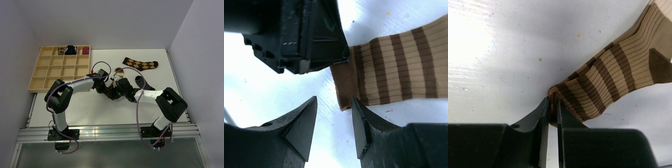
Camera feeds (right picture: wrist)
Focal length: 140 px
- range to the brown-and-cream striped sock located at column 612, row 80: 16 centimeters
- the brown-and-cream striped sock located at column 612, row 80 horizontal side vs hand: Right
